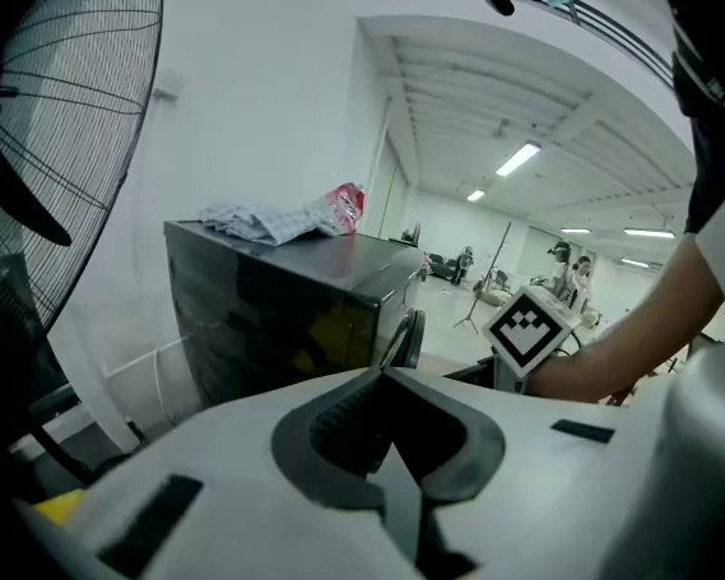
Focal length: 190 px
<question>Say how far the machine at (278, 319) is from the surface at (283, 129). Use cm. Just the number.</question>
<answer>102.7</answer>
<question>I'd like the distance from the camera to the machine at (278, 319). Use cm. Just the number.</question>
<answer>21.5</answer>
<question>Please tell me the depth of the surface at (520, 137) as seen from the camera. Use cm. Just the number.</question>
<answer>164.9</answer>
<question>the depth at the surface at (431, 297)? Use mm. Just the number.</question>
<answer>3738</answer>
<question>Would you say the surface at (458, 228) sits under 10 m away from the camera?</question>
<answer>Yes</answer>
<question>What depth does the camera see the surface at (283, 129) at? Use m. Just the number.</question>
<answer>0.744</answer>
